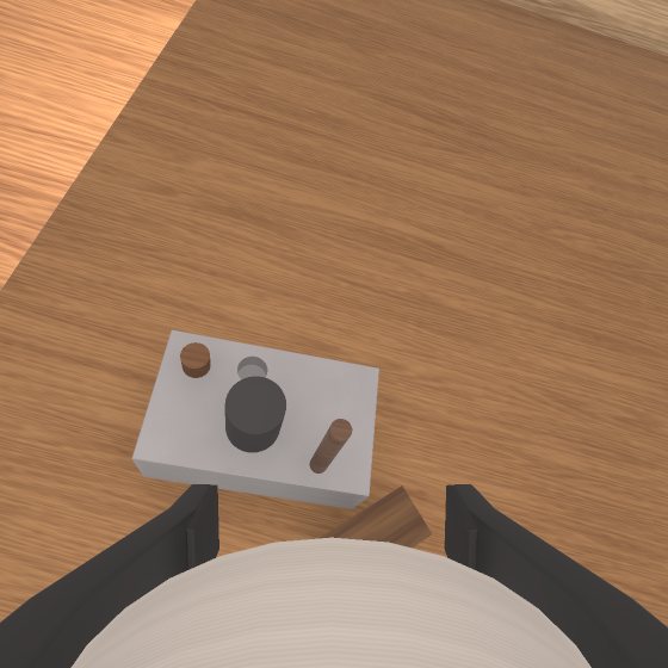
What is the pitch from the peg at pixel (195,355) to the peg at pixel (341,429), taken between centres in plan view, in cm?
8.9 cm
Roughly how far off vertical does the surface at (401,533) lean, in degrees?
90°
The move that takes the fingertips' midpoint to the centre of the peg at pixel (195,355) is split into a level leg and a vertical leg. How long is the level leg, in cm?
11.4 cm
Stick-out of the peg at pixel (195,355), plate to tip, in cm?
1.3 cm
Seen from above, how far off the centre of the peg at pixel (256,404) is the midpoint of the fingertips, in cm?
6.8 cm
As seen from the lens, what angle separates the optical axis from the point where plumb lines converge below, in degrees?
30°
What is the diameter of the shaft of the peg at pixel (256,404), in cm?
3.0 cm
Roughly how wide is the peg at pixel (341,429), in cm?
1.0 cm
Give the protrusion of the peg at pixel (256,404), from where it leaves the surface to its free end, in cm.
3.5 cm
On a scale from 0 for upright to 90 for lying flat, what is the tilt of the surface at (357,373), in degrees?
90°
